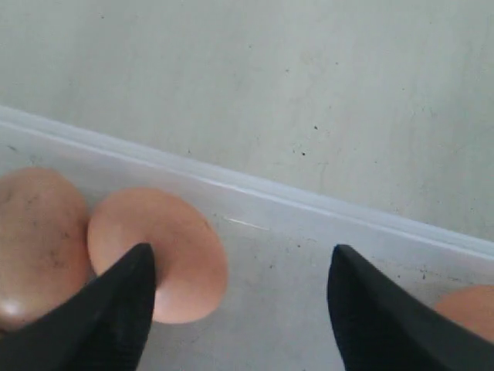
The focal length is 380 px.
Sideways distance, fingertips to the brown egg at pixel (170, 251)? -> 2.6 centimetres left
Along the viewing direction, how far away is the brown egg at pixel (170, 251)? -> 13.4 centimetres
